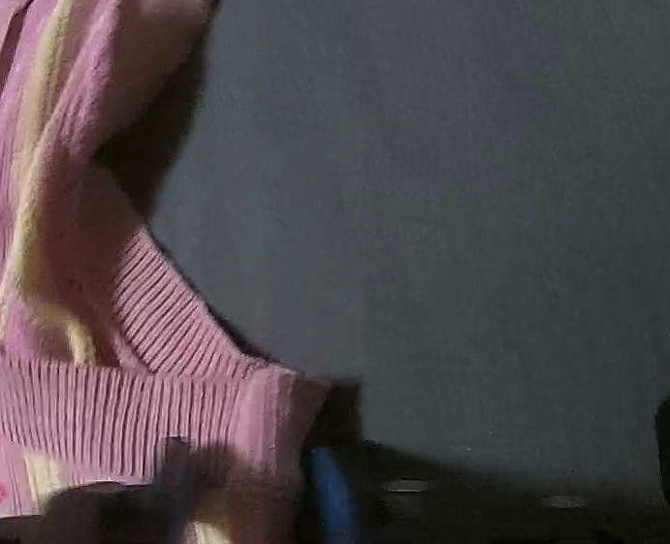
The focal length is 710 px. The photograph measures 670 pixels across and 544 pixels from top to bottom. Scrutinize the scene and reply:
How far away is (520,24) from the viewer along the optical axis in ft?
0.583

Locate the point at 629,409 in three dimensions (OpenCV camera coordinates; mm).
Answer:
(65, 30, 148)

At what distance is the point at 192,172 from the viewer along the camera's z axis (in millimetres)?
204

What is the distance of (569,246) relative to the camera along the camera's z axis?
0.162 meters

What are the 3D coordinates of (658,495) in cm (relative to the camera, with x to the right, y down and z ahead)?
(7.1, 4.7, 14.1)

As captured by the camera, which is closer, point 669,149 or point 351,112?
point 669,149

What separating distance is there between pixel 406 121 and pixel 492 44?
0.102ft

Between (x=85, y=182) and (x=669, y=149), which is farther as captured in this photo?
(x=85, y=182)

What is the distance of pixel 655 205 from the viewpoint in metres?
0.156

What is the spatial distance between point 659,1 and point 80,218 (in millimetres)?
174

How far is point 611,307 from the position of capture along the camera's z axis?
6.11 inches

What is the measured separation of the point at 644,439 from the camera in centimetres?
14.6

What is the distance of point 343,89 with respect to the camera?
0.631 feet

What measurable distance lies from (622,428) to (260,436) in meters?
0.081

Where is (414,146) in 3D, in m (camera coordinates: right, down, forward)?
(0.020, -0.032, 0.181)

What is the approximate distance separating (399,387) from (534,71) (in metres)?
0.085

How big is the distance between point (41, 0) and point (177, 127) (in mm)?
99

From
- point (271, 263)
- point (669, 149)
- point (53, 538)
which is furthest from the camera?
point (271, 263)

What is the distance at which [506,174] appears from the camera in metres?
0.171

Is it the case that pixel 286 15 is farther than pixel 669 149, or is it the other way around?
pixel 286 15

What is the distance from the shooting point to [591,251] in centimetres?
16.0

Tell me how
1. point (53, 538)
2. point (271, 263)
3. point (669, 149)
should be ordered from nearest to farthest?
point (53, 538) < point (669, 149) < point (271, 263)

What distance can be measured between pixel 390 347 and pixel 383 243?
26mm
